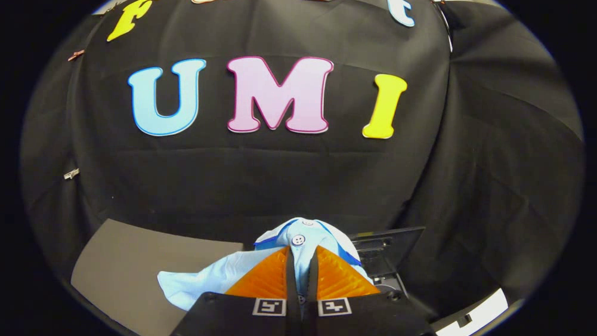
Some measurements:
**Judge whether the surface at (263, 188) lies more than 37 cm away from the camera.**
Yes

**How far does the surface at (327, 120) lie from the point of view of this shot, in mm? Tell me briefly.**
The surface at (327, 120) sits 687 mm from the camera.

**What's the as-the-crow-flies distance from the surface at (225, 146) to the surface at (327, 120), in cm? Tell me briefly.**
distance from the surface at (225, 146) to the surface at (327, 120) is roughly 38.7 cm

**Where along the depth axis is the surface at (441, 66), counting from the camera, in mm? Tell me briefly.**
The surface at (441, 66) sits 597 mm from the camera.

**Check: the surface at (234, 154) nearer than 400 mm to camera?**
No

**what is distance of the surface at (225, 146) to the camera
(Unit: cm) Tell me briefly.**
From the lens, the surface at (225, 146) is about 67.9 cm away.

